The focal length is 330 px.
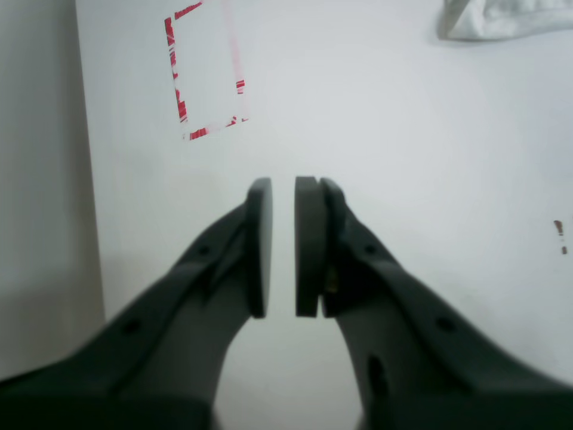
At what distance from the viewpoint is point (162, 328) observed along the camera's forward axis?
61 mm

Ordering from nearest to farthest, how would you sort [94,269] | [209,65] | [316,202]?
[316,202]
[209,65]
[94,269]

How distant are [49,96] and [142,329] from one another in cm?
58.9

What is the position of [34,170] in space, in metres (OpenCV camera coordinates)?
(-0.371, -0.066, 0.482)

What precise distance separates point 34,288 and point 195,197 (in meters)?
0.33

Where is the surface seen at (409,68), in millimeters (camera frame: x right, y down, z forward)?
(105, -125, 274)

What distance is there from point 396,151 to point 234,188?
0.523ft

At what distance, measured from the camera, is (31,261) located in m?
0.48

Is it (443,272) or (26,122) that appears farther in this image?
(26,122)

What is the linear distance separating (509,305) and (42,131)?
0.62 metres

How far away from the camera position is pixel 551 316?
0.718 feet

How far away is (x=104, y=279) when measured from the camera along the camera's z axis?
1.301 feet

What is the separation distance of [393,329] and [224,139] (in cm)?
30.9

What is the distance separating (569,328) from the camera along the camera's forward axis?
214 mm

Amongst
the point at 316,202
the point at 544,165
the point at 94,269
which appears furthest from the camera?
the point at 94,269

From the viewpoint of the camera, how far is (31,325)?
0.48 metres

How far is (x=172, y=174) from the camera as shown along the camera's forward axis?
36.8 cm

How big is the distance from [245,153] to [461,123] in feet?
0.65

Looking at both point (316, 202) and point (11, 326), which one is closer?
point (316, 202)

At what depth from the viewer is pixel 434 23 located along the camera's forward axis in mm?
269

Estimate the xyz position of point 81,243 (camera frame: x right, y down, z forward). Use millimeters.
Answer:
(-333, 47, 530)

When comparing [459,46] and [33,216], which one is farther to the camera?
[33,216]

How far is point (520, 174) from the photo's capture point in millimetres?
235
